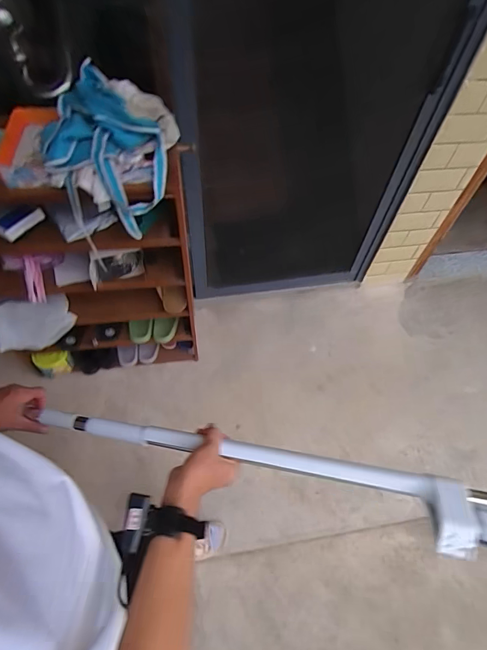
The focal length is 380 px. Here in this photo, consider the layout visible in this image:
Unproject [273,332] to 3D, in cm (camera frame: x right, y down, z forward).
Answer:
(14.8, 3.7, 186.9)

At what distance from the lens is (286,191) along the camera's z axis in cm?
180.3

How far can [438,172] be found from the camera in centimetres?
144.3

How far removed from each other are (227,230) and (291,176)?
1.456ft

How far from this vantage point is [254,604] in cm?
132.1

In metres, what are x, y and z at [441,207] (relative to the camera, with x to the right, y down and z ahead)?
(0.842, -0.497, 1.591)

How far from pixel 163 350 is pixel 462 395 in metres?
1.383

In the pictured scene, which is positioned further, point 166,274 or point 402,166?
point 402,166

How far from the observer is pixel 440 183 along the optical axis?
147.5 cm

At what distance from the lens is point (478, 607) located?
1.345m

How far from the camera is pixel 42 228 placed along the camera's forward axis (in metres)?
1.043

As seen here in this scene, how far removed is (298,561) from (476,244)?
1956mm

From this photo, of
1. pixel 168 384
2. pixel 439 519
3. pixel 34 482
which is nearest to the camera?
pixel 34 482

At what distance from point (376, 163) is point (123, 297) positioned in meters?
1.129

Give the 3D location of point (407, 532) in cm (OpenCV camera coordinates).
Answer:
(63.6, 80.3, 145.4)

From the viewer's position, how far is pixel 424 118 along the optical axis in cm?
128.8

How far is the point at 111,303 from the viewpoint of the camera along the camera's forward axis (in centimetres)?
135.0

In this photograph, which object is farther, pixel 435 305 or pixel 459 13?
pixel 435 305

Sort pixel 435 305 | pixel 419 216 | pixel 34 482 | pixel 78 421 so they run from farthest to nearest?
pixel 435 305 → pixel 419 216 → pixel 78 421 → pixel 34 482

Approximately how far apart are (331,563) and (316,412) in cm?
58.2

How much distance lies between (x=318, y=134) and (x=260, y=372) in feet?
3.451

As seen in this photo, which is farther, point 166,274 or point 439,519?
point 166,274

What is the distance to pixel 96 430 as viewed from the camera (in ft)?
2.166
